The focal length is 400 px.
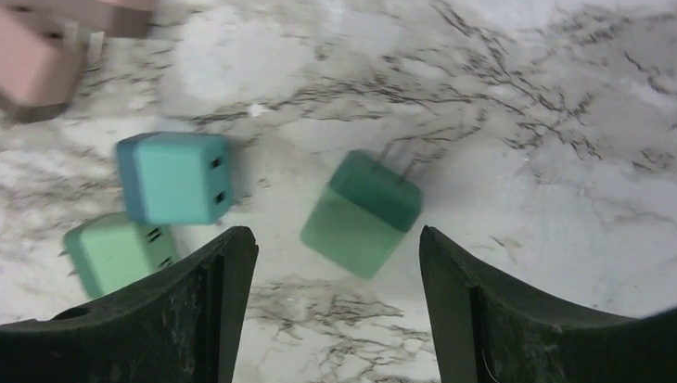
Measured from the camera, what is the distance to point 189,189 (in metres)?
0.186

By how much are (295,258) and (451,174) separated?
0.093 meters

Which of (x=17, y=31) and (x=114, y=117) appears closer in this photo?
(x=17, y=31)

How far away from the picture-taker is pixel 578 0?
0.508ft

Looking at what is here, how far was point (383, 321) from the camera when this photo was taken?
223mm

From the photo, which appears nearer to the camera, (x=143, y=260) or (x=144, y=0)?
(x=144, y=0)

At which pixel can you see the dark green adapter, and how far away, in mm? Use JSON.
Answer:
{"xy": [362, 211], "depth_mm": 175}

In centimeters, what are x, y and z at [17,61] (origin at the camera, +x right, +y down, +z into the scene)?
(-14.4, -5.8, 18.1)

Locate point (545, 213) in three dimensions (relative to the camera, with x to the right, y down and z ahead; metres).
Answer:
(0.097, 0.010, 0.186)

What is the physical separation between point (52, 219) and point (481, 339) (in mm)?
257

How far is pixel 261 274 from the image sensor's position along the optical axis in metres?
0.227

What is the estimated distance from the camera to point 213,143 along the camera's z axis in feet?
0.626

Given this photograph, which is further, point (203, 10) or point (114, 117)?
point (114, 117)

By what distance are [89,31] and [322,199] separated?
143 mm

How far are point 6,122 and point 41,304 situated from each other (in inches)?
4.75

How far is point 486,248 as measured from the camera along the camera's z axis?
197 mm

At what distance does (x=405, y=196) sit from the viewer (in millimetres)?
175

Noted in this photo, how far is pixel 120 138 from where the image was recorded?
21.5cm
